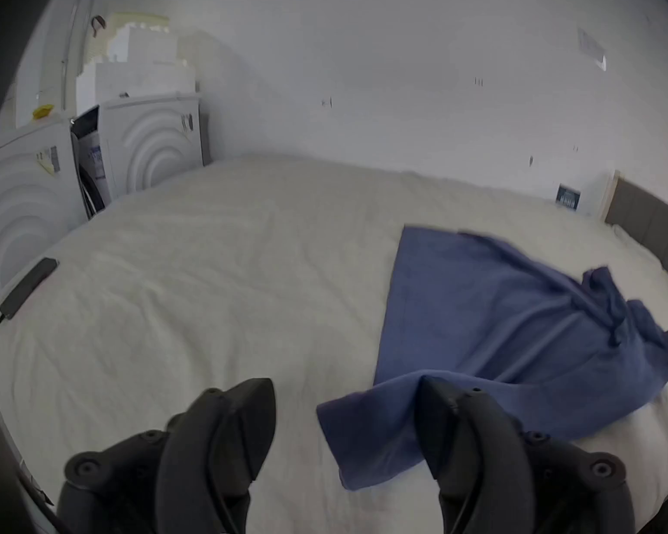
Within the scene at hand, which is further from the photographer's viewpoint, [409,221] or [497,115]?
[497,115]

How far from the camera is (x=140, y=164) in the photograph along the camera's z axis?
65.0 centimetres

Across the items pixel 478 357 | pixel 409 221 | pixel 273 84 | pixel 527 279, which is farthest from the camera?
pixel 273 84

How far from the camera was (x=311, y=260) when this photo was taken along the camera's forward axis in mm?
309

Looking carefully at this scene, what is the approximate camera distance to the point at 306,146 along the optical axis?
1.035 metres

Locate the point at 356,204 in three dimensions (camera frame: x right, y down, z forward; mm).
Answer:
(45, -129, 490)

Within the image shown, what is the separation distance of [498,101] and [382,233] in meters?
0.998

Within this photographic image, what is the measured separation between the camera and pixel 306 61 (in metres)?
0.823

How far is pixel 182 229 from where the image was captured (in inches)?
14.40

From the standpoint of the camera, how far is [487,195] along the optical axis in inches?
28.44

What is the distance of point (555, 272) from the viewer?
0.945 ft

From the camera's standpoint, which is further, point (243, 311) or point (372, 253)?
point (372, 253)

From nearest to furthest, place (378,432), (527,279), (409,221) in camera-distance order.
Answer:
(378,432) < (527,279) < (409,221)

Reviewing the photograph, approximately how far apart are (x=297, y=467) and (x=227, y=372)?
0.299 ft

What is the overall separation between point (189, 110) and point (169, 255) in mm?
940

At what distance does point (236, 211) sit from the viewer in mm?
431

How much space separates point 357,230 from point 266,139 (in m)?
0.928

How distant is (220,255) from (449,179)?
0.931 meters

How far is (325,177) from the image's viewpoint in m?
0.677

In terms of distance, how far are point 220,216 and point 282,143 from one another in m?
0.797

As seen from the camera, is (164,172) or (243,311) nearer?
(243,311)

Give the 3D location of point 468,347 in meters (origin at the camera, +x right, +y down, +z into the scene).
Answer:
(0.112, 0.067, 0.179)

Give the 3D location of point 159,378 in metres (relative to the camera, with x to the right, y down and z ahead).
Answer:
(-0.145, 0.091, 0.156)
